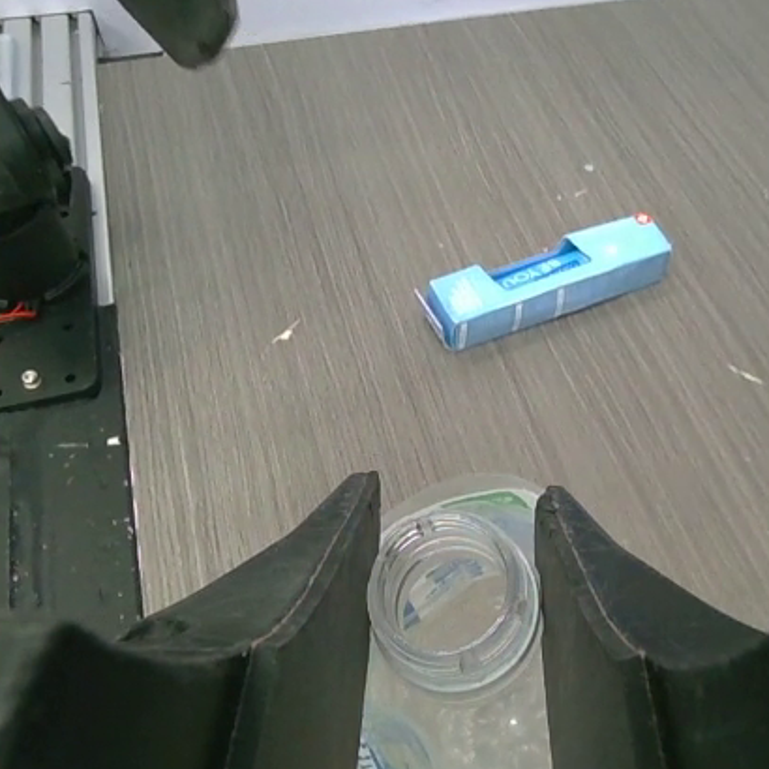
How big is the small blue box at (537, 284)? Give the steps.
Actual size ~ 16.6 cm
Edges: (430, 320), (669, 240)
Size in the image = sqrt((669 - 430)**2 + (320 - 240)**2) = 252 px
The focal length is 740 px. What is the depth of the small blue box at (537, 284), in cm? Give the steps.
Distance = focal length * actual size / size in the image = 740 * 16.6 / 252 = 48.7 cm
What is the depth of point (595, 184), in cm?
55.3
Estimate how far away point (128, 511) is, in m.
0.394
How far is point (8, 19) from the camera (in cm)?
62.0
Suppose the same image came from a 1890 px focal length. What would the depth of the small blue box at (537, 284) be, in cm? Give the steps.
Distance = focal length * actual size / size in the image = 1890 * 16.6 / 252 = 124.5 cm
